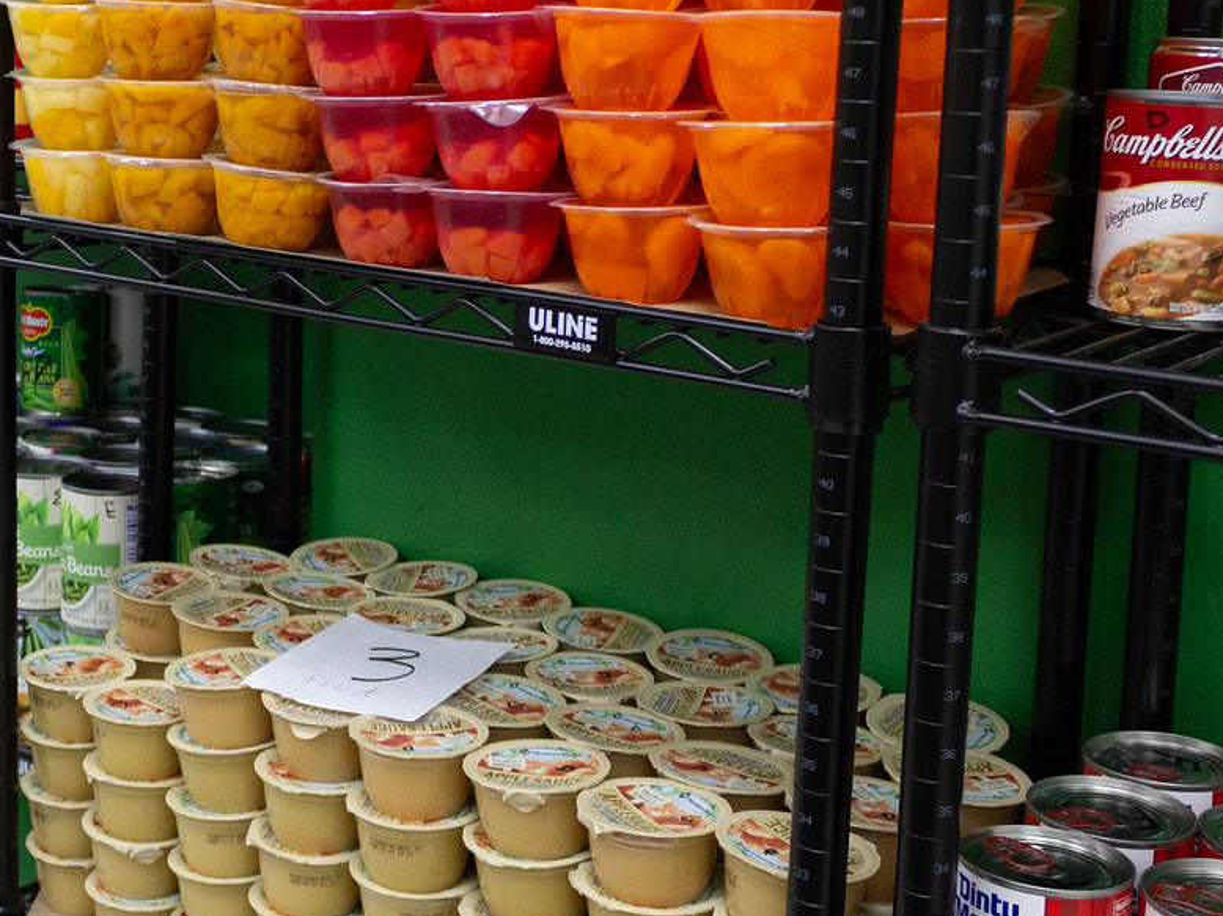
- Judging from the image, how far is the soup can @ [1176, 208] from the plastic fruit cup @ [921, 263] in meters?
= 0.13
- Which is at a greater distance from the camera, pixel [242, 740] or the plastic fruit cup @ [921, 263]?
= pixel [242, 740]
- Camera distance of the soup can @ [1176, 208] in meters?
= 1.17
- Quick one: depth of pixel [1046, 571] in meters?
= 1.46
